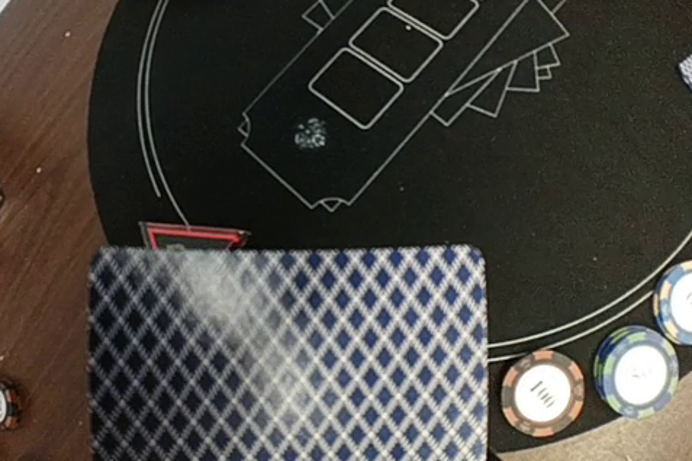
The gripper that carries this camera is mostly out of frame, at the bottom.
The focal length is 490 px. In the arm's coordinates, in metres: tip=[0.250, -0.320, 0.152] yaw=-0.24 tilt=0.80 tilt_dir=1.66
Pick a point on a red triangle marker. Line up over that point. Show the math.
Red triangle marker: pixel (195, 237)
Going straight down, the gripper lands at: (298, 455)
Gap right in the picture ≈ -0.104 m
Gap up in the picture ≈ 0.088 m
Picture right, in the arm's axes = (cos(yaw), sin(yaw)) = (cos(-0.24), sin(-0.24)) = (0.971, -0.238)
Picture up, in the arm's axes = (-sin(yaw), cos(yaw)) = (0.238, 0.971)
Move = gap right × picture right + gap up × picture up = -0.104 × (0.971, -0.238) + 0.088 × (0.238, 0.971) = (-0.080, 0.110) m
Goal = tip + move = (0.250, -0.320) + (-0.080, 0.110) = (0.170, -0.210) m
Length of the move = √((-0.080)² + 0.110²) = 0.136 m
Lined up to begin with (within 0.02 m)? 0.136 ≥ 0.02, so no
